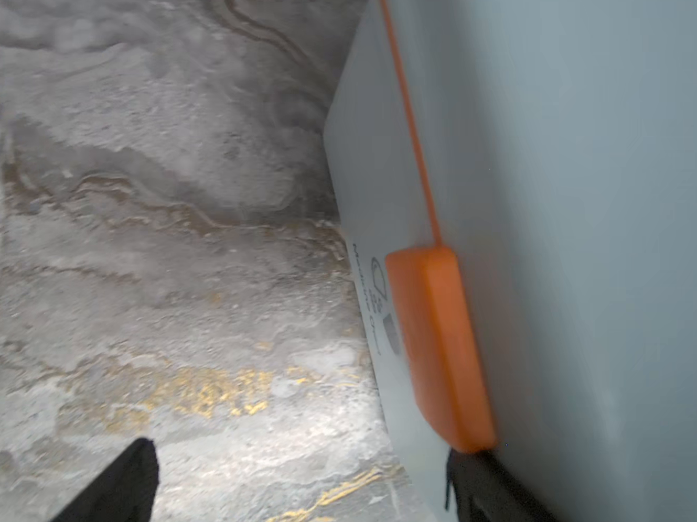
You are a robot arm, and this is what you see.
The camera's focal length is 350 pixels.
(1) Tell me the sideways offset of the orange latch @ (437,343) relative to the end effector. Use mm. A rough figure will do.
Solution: Right: 29 mm
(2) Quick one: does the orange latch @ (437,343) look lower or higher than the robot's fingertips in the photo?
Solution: Higher
